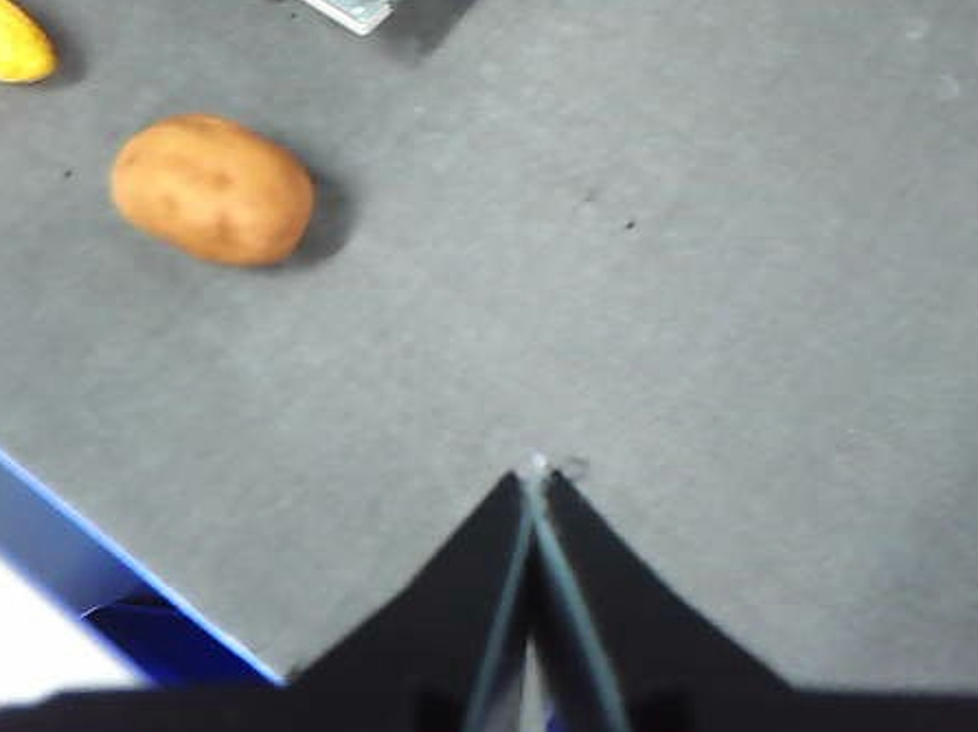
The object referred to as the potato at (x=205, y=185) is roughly 0.09m long.
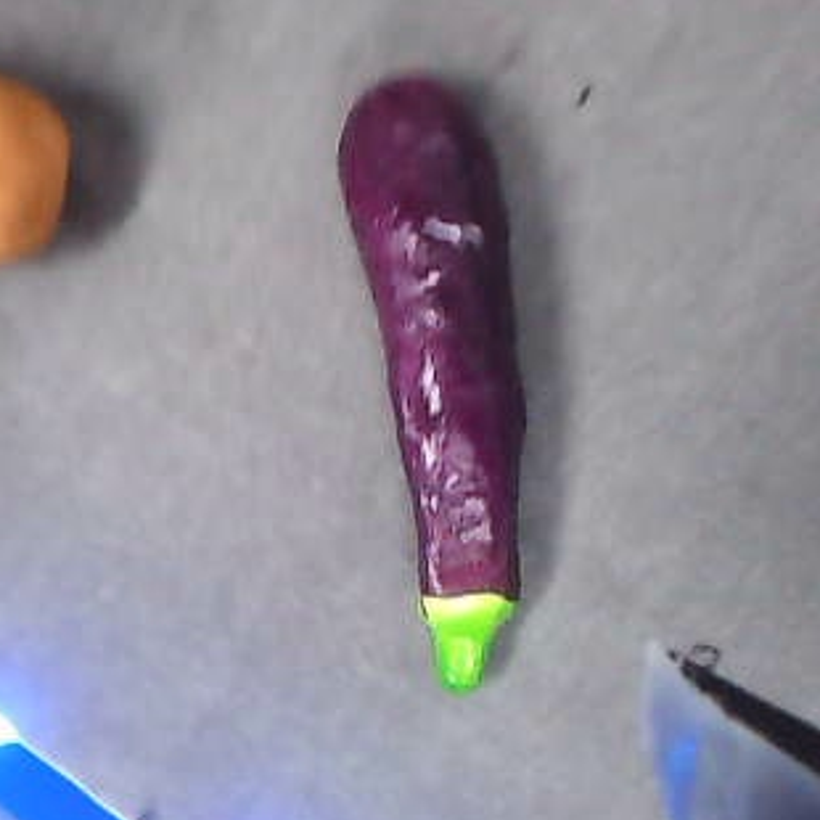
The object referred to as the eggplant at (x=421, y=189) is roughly 0.15m long.
